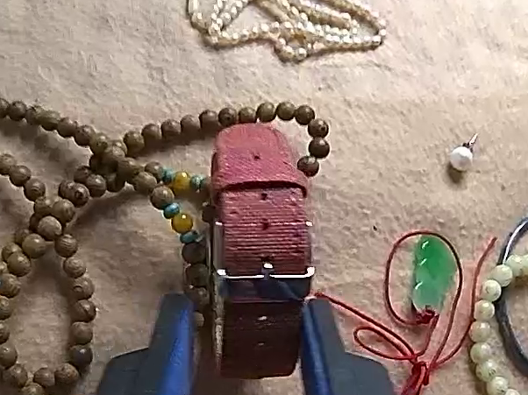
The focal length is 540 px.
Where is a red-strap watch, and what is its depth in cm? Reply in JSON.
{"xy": [261, 234], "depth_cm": 11.1}
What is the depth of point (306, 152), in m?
0.18
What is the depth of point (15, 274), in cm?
13.6
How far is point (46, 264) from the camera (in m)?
0.15
